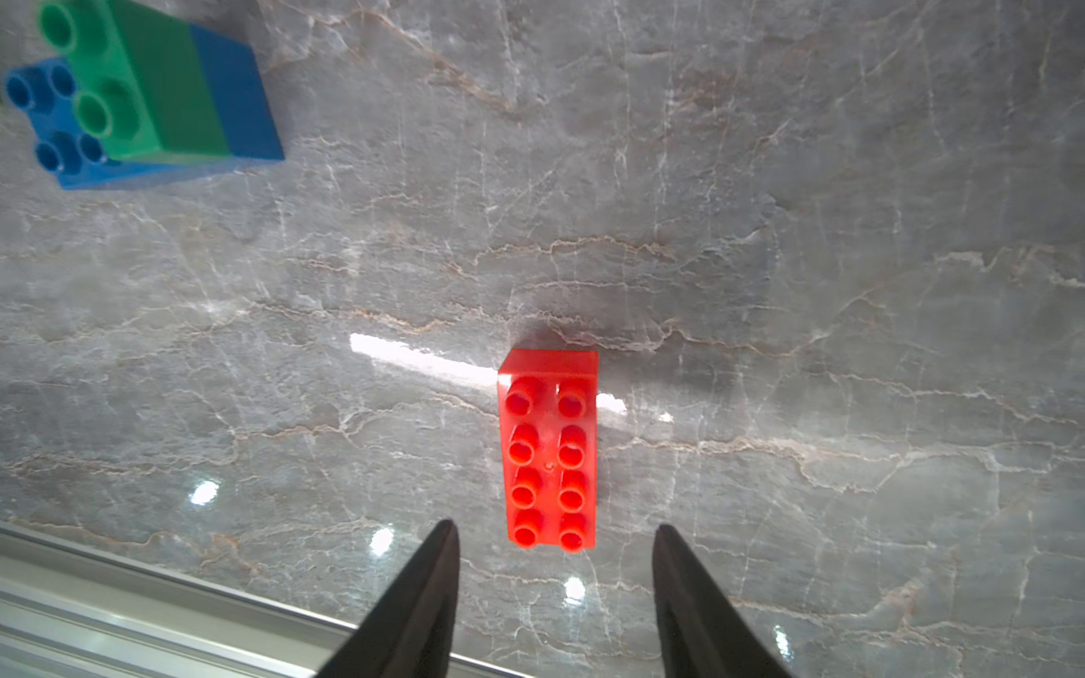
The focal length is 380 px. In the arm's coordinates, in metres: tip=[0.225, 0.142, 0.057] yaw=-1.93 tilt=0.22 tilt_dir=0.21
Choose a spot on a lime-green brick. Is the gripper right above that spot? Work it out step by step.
Lime-green brick: pixel (144, 104)
Where the gripper would land: (565, 469)
Offset right in the image ≈ -0.100 m
Offset up in the image ≈ 0.097 m
Image right, in the arm's axes = (cos(yaw), sin(yaw)) = (cos(-1.93), sin(-1.93)) = (-0.352, -0.936)
Image up, in the arm's axes = (-sin(yaw), cos(yaw)) = (0.936, -0.352)
Move = offset right × image right + offset up × image up = -0.100 × (-0.352, -0.936) + 0.097 × (0.936, -0.352) = (0.126, 0.059) m
New position = tip + move = (0.225, 0.142) + (0.126, 0.059) = (0.351, 0.201) m
Distance to move = √(0.126² + 0.059²) = 0.139 m
Lined up (within 0.02 m)? 0.139 ≥ 0.02, so no
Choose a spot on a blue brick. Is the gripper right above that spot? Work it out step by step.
Blue brick: pixel (228, 62)
Where the gripper would land: (565, 469)
Offset right in the image ≈ -0.101 m
Offset up in the image ≈ 0.114 m
Image right, in the arm's axes = (cos(yaw), sin(yaw)) = (cos(-1.93), sin(-1.93)) = (-0.352, -0.936)
Image up, in the arm's axes = (-sin(yaw), cos(yaw)) = (0.936, -0.352)
Move = offset right × image right + offset up × image up = -0.101 × (-0.352, -0.936) + 0.114 × (0.936, -0.352) = (0.142, 0.054) m
New position = tip + move = (0.225, 0.142) + (0.142, 0.054) = (0.367, 0.196) m
Distance to move = √(0.142² + 0.054²) = 0.152 m
Lined up (within 0.02 m)? 0.152 ≥ 0.02, so no
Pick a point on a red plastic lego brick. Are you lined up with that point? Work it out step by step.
Red plastic lego brick: pixel (548, 382)
Where the gripper would land: (565, 469)
Offset right in the image ≈ -0.007 m
Offset up in the image ≈ 0.026 m
Image right, in the arm's axes = (cos(yaw), sin(yaw)) = (cos(-1.93), sin(-1.93)) = (-0.352, -0.936)
Image up, in the arm's axes = (-sin(yaw), cos(yaw)) = (0.936, -0.352)
Move = offset right × image right + offset up × image up = -0.007 × (-0.352, -0.936) + 0.026 × (0.936, -0.352) = (0.027, -0.003) m
New position = tip + move = (0.225, 0.142) + (0.027, -0.003) = (0.252, 0.139) m
Distance to move = √(0.027² + (-0.003)²) = 0.027 m
Lined up (within 0.02 m)? 0.027 ≥ 0.02, so no
